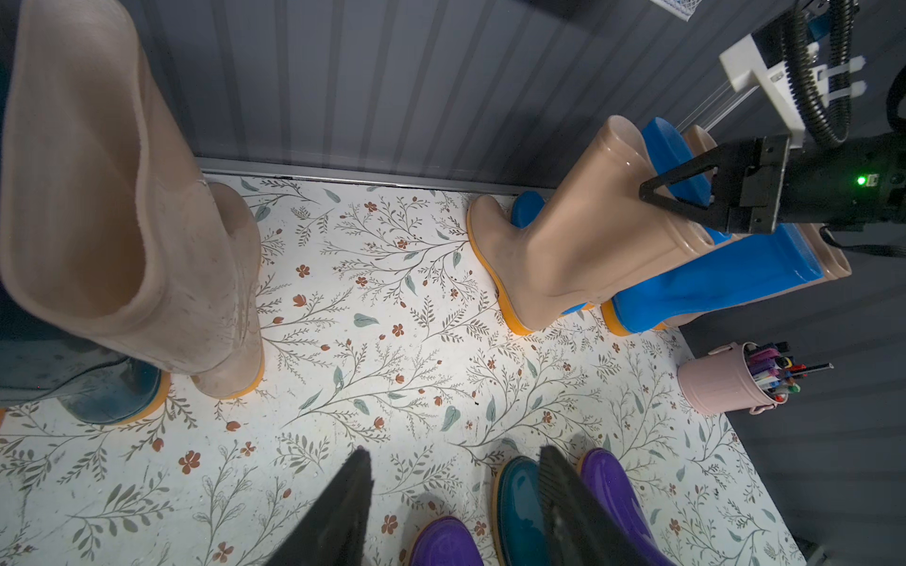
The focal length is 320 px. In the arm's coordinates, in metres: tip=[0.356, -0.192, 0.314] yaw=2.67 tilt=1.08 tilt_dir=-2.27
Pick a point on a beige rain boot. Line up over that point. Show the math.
Beige rain boot: at (599, 242)
Spot straight below the gripper: (342, 488)
Offset right in the image ≈ 0.229 m
Offset up in the image ≈ 0.226 m
Image right, in the arm's axes = (cos(yaw), sin(yaw)) = (cos(2.67), sin(2.67)) = (-0.891, 0.454)
Image up, in the arm's axes = (-sin(yaw), cos(yaw)) = (-0.454, -0.891)
Move = offset right * image right + offset up * image up = 0.229 * (-0.891, 0.454) + 0.226 * (-0.454, -0.891) = (-0.307, -0.097) m
Target = tip + move = (0.356, -0.192) + (-0.307, -0.097) = (0.049, -0.289) m
Distance to move = sqrt((-0.307)^2 + (-0.097)^2) = 0.322 m
Lined up already (within 0.02 m)? 0.322 >= 0.02, so no
